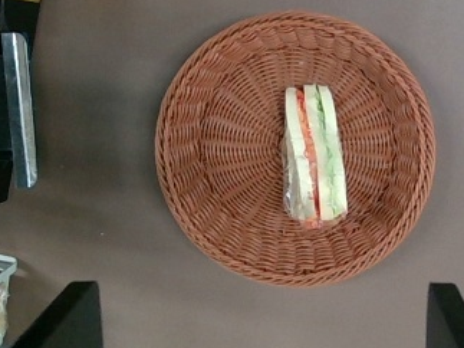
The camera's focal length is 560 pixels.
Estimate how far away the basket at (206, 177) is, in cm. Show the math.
Actual span ≈ 29.2 cm
Edge pixels: (155, 150), (434, 150)
Span in the image = 434 - 155 = 279 px
Distance from the camera = focal length * actual span / span in the image = 560 * 29.2 / 279 = 58.6 cm
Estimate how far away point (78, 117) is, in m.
0.644
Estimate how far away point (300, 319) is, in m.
0.666
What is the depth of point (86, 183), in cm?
65.6
